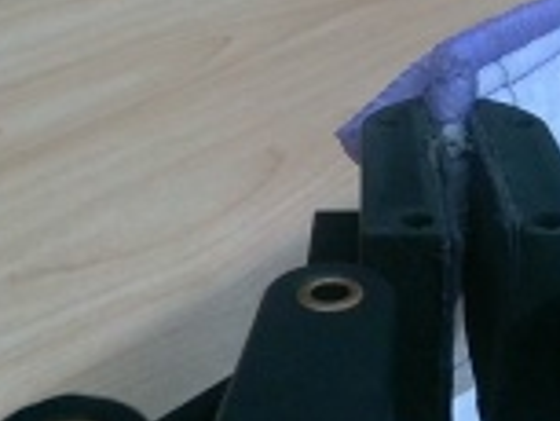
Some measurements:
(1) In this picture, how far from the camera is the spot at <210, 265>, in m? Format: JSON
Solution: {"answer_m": 0.251}
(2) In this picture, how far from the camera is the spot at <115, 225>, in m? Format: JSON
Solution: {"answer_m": 0.258}
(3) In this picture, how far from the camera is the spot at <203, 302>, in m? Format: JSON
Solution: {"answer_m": 0.243}
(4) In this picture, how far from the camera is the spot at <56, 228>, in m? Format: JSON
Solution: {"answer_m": 0.255}
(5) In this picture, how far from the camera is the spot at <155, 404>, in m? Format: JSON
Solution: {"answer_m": 0.220}
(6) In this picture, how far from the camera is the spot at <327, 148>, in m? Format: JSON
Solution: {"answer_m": 0.290}
